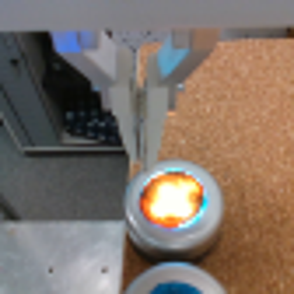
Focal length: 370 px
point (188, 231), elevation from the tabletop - 4 centimetres.
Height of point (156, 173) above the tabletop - 4 centimetres.
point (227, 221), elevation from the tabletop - 0 centimetres.
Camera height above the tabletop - 25 centimetres.
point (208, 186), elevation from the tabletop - 4 centimetres.
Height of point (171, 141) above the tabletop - 0 centimetres.
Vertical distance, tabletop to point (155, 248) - 3 centimetres.
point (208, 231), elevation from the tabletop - 4 centimetres.
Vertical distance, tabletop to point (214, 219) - 4 centimetres.
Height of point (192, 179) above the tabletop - 4 centimetres.
